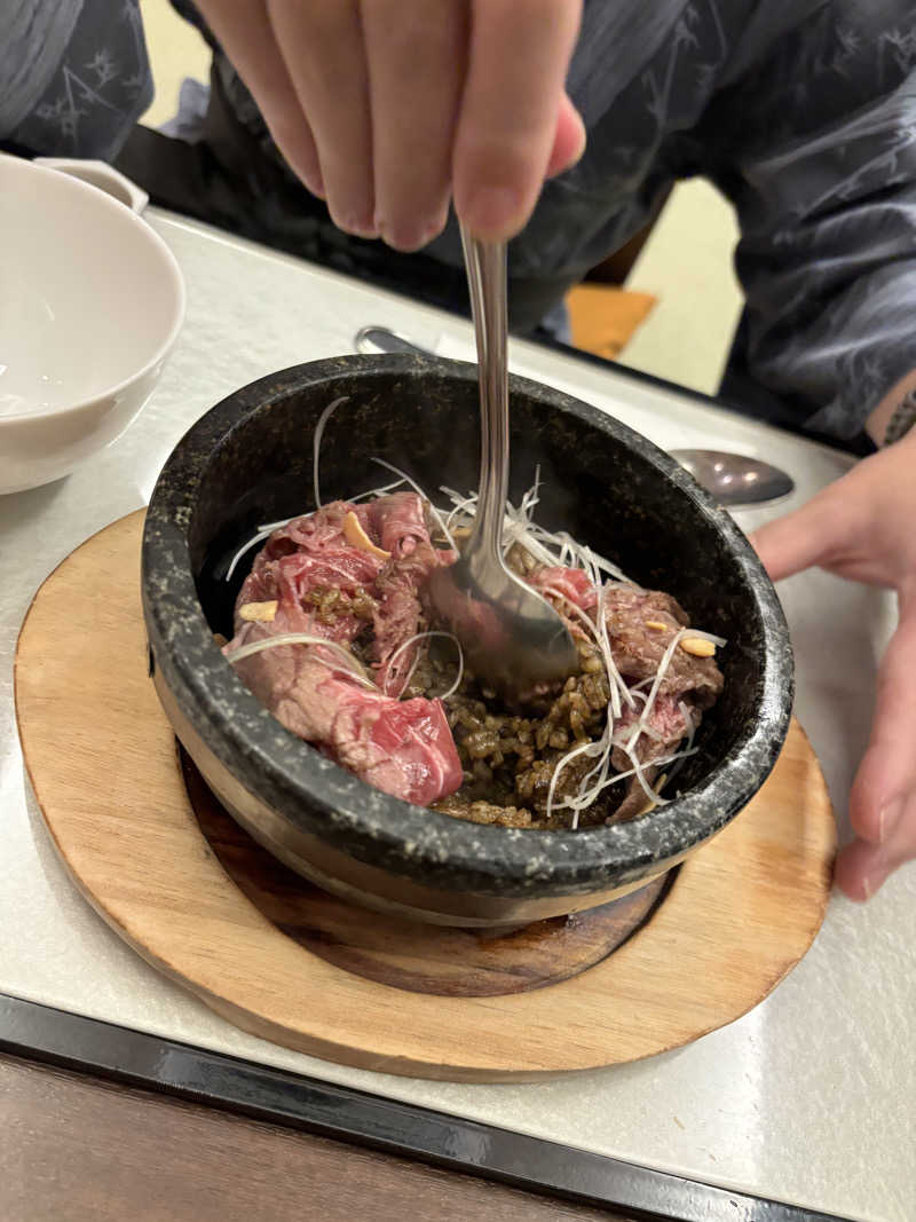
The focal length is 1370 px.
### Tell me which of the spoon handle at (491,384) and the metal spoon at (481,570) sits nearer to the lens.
The spoon handle.

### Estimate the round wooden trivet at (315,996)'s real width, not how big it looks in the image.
19.4 cm.

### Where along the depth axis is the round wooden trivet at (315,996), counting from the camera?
32.7 cm.

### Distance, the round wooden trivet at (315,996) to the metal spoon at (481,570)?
11.8 cm.

